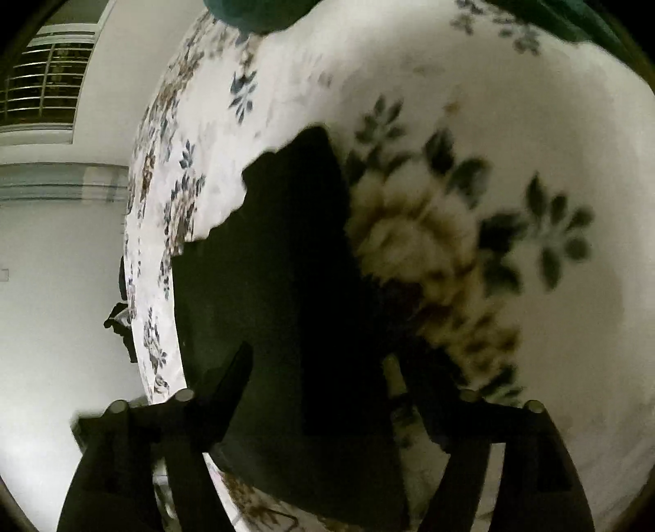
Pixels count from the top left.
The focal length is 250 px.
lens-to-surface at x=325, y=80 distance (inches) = 6.8
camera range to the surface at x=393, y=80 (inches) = 5.4
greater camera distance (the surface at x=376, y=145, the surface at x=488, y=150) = surface at x=376, y=145
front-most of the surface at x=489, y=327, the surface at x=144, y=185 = surface at x=489, y=327
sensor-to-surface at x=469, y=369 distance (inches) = 4.8
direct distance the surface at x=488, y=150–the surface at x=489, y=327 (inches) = 3.9
